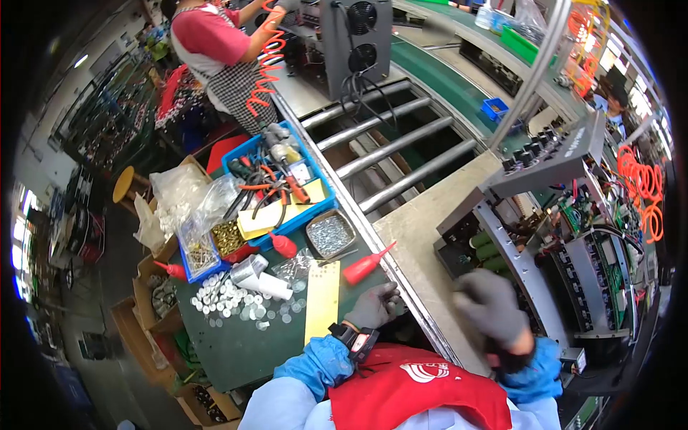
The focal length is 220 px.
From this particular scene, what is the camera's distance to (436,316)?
53.5 centimetres

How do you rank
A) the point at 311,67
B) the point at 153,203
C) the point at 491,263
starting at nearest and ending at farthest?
the point at 491,263 < the point at 153,203 < the point at 311,67

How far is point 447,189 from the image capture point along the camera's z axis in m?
0.687

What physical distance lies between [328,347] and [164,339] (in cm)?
98.8

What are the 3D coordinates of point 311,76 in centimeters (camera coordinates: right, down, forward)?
(-17.2, -65.9, 93.2)

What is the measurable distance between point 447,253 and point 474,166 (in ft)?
1.243

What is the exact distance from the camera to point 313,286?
576mm

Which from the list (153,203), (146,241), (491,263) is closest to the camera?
(491,263)

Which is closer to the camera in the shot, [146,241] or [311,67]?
[146,241]

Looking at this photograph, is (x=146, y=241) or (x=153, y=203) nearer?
(x=146, y=241)

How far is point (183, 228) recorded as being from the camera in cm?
54.5

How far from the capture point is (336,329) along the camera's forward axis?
0.392 meters

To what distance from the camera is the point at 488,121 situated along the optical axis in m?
0.827

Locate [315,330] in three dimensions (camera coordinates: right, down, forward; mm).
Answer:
(-82, 319, 521)

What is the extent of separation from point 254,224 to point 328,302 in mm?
287

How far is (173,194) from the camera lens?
21.18 inches

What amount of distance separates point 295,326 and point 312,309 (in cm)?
7.0

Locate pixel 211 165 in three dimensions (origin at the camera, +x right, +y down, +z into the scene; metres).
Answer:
(-0.785, -0.260, 1.093)

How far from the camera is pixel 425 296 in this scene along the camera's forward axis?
0.558m

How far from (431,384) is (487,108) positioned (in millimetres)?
1080

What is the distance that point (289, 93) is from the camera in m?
0.939

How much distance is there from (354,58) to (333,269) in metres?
0.753

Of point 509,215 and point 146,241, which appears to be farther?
point 146,241
